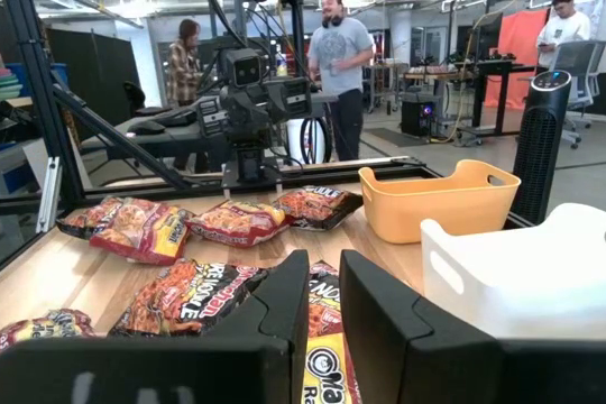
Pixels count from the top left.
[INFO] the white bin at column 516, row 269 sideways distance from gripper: 24.0 cm right.
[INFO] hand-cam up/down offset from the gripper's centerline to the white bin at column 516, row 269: 15.3 cm down.
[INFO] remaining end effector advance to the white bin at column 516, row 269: 25.6 cm.
